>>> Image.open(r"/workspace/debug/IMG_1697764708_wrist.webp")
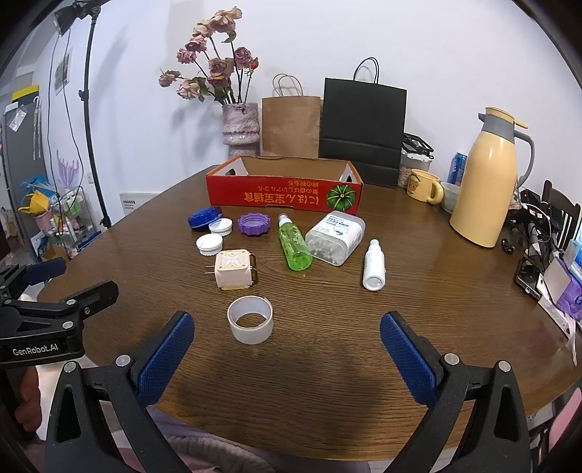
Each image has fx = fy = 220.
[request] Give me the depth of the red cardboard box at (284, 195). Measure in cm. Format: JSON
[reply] {"value_cm": 44.4}
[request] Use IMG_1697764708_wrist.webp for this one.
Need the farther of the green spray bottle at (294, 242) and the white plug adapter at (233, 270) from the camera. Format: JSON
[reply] {"value": "green spray bottle"}
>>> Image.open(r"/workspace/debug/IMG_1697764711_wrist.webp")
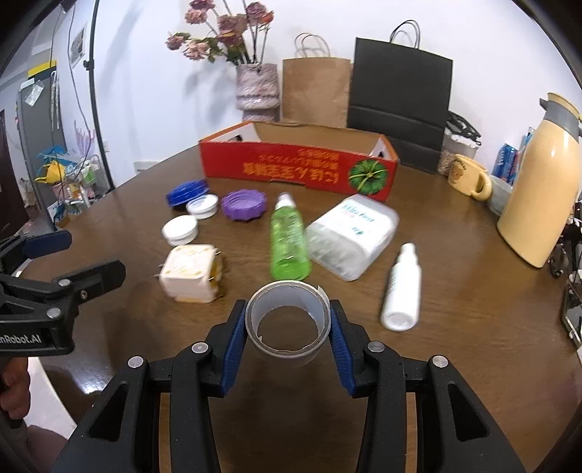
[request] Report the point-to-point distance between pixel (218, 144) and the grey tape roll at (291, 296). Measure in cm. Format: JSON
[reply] {"value_cm": 30.7}
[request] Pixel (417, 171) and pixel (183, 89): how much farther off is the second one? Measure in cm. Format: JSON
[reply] {"value_cm": 20.7}
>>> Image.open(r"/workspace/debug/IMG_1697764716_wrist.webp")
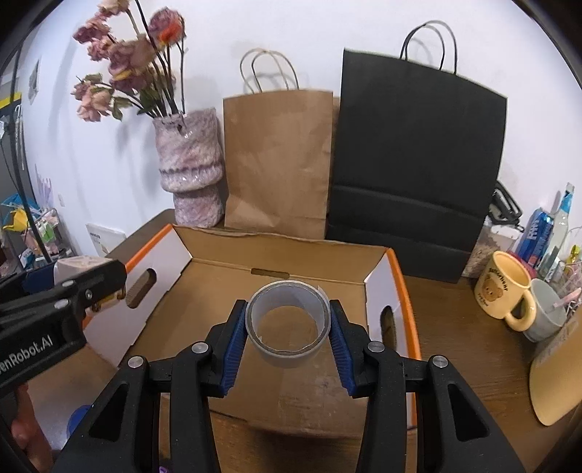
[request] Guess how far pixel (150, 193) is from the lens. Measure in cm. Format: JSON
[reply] {"value_cm": 55.9}
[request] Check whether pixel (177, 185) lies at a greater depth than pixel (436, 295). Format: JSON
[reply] {"value": true}
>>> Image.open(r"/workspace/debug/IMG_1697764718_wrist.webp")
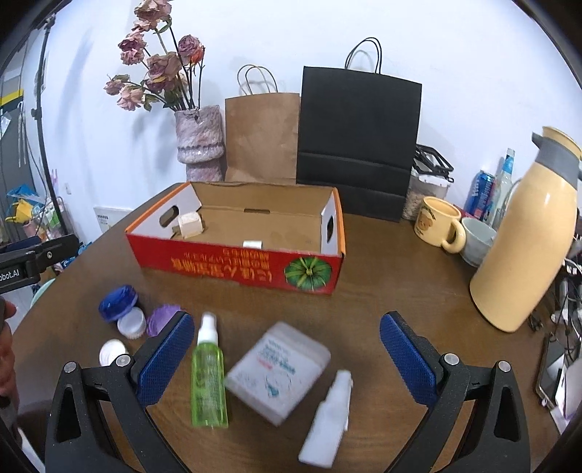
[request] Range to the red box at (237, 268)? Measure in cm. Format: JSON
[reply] {"value_cm": 28.5}
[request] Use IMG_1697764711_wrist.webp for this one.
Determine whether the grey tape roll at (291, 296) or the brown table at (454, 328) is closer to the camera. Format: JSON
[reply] {"value": "grey tape roll"}
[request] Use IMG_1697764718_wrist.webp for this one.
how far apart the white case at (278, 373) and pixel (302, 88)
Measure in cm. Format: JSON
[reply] {"value_cm": 48.2}
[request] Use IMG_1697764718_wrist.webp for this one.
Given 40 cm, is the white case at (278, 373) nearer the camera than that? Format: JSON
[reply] {"value": true}
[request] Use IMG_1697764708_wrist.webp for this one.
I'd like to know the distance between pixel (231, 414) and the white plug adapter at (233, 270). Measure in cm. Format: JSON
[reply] {"value_cm": 15.5}
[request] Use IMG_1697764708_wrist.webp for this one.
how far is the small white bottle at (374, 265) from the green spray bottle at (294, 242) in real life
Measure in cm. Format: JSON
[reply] {"value_cm": 11.1}
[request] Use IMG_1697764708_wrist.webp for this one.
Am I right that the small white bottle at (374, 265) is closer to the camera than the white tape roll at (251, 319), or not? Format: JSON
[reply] {"value": false}
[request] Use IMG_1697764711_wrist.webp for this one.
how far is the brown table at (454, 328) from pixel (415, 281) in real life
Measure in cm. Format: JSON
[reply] {"value_cm": 6.7}
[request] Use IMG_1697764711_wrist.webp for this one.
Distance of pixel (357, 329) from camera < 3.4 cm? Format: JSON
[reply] {"value": false}
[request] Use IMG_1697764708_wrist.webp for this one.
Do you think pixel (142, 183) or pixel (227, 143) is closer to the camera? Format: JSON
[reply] {"value": "pixel (227, 143)"}
